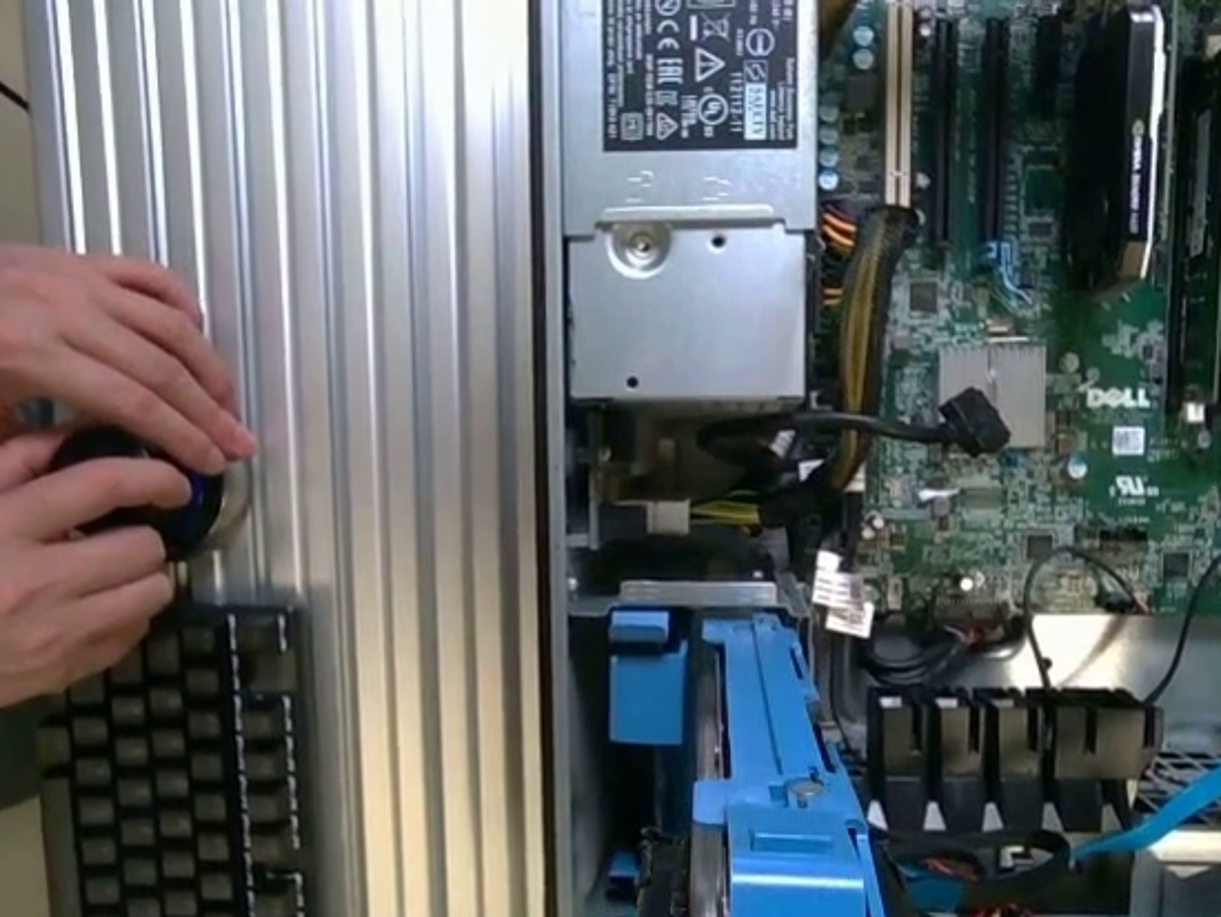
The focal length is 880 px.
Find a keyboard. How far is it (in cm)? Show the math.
Location: (178, 822)
Endpoints: (45, 839), (303, 825)
Size in the image = sqrt((303 - 45)^2 + (839 - 825)^2) = 258 px
Physical size ≈ 12.1 cm
Depth = focal length * physical size / size in the image = 880 * 12.1 / 258 = 41.3 cm
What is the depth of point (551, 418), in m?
0.233
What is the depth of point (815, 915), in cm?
9.9
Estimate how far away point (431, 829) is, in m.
0.428
